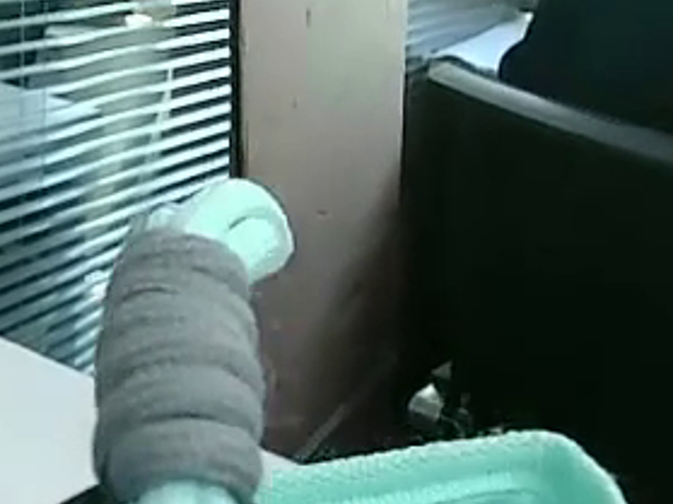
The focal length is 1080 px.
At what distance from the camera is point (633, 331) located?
643mm

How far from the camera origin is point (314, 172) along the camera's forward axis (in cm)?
122.7

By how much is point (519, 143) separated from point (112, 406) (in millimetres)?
530

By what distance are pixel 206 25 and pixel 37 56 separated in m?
0.237

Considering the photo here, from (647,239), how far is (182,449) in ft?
1.699

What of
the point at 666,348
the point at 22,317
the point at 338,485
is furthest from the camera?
the point at 22,317

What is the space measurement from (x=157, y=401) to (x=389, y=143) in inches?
49.43

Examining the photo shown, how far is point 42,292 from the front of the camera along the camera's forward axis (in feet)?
3.459

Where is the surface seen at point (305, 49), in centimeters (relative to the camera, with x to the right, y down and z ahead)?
(-3.4, -21.3, 116.7)

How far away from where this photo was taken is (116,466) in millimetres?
122

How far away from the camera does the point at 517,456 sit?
0.179 m

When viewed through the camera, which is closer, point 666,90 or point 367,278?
point 666,90

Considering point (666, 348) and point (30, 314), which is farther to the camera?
point (30, 314)

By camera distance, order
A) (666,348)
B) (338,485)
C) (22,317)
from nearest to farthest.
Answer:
(338,485), (666,348), (22,317)

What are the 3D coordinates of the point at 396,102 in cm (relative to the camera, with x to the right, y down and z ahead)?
(7.2, -18.2, 136.2)

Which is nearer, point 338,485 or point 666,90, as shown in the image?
point 338,485

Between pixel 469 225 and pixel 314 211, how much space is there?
1.830 ft

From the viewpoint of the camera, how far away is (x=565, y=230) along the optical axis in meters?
0.642

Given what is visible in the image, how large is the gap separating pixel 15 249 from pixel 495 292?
51.0 centimetres

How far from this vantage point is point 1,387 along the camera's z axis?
0.617 m

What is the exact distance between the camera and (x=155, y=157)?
3.797ft

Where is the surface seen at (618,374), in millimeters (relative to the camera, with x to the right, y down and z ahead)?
(166, 74, 664)

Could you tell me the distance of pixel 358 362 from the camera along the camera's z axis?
4.611 ft
